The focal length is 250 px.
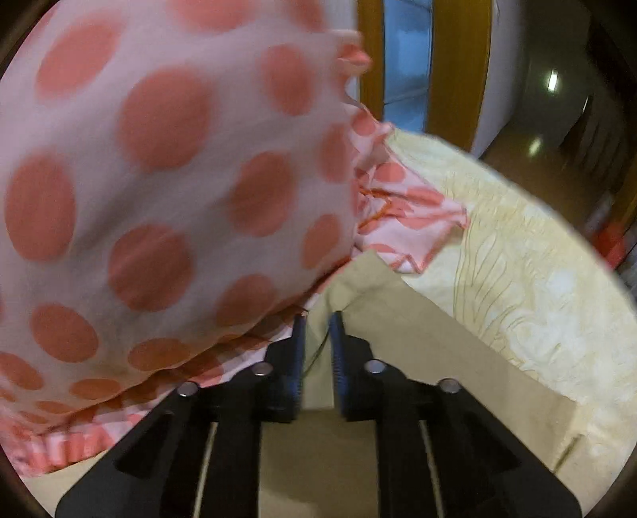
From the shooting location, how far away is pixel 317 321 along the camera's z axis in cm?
11.2

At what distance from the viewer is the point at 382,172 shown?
158 millimetres

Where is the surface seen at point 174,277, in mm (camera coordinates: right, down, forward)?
(-46, 5, 67)

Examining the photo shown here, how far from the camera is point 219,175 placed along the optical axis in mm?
64

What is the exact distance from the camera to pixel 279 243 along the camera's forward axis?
0.091m

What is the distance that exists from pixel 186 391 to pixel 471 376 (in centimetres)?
11.7

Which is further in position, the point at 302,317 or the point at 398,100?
the point at 398,100

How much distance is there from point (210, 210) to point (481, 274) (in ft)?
0.459

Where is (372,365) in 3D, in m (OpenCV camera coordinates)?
(0.018, 0.034, 0.075)

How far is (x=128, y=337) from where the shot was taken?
0.209 feet

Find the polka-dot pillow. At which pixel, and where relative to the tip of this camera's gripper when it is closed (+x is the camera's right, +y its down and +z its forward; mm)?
(159, 179), offset (-44, -58, -77)

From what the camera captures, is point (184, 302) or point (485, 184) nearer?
point (184, 302)

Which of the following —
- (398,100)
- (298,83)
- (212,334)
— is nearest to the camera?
(298,83)

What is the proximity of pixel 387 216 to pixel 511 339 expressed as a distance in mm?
102

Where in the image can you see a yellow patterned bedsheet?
(538, 287)

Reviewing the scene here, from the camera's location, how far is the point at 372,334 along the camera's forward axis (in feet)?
0.353

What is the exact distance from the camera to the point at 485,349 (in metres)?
0.095

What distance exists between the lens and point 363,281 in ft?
0.392

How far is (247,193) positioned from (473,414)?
96mm
